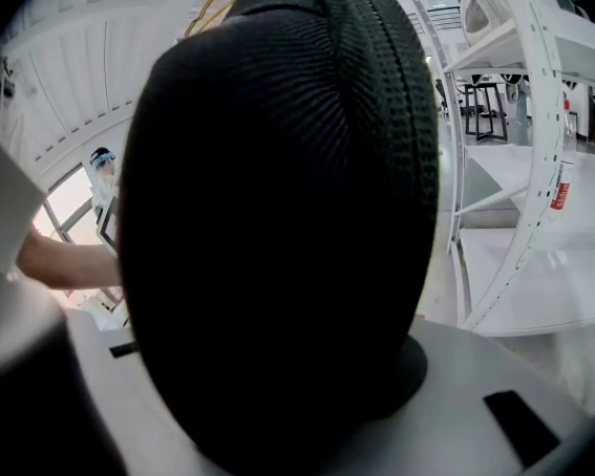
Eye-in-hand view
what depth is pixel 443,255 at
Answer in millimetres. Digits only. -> 768
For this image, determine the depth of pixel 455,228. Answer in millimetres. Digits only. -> 660
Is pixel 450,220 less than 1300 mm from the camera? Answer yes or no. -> Yes
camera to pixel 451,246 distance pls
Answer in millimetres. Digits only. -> 696
